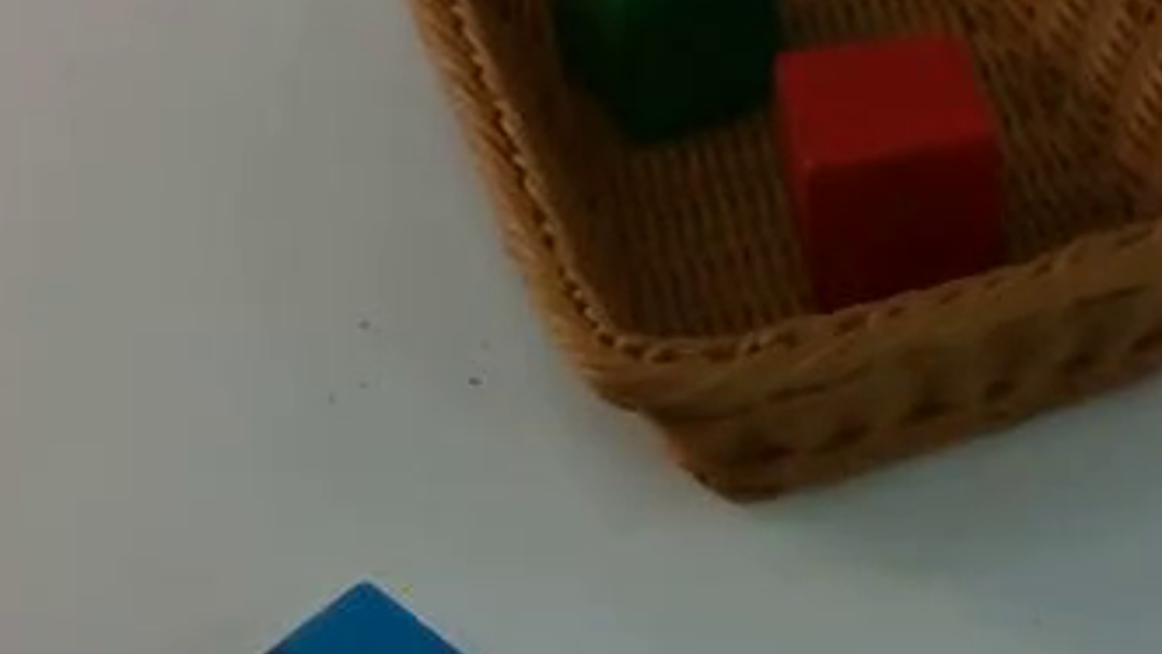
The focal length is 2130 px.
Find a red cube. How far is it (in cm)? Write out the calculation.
Pixel: (887, 120)
Edges: (788, 184), (998, 149)
Span in pixels = √((998 - 788)² + (184 - 149)²) = 213 px
Physical span ≈ 5.2 cm
Distance from the camera = focal length × physical span / span in pixels = 2130 × 5.2 / 213 = 52.0 cm
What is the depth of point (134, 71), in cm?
66.4
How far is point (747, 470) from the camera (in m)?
0.516
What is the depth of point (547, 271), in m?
0.493
